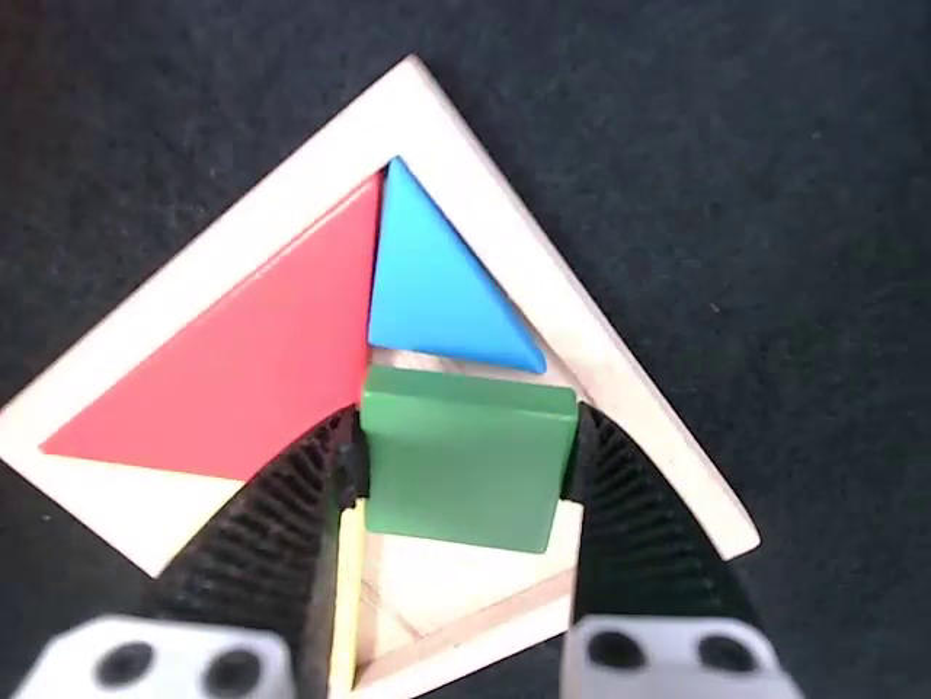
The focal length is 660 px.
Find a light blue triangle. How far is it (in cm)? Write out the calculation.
Position in the image: (437, 291)
Endpoints: (370, 341), (478, 257)
Size in the image = sqrt((478 - 370)^2 + (341 - 257)^2) = 137 px
True size: about 2.8 cm
Depth = focal length * true size / size in the image = 660 * 2.8 / 137 = 13.5 cm
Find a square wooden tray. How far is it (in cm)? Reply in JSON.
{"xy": [604, 341], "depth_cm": 13.4}
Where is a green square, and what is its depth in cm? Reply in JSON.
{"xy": [461, 459], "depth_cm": 12.3}
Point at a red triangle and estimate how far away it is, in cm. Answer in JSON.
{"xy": [249, 379], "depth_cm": 14.2}
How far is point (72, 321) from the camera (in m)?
0.14
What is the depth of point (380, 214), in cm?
12.4
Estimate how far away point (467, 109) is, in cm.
11.6
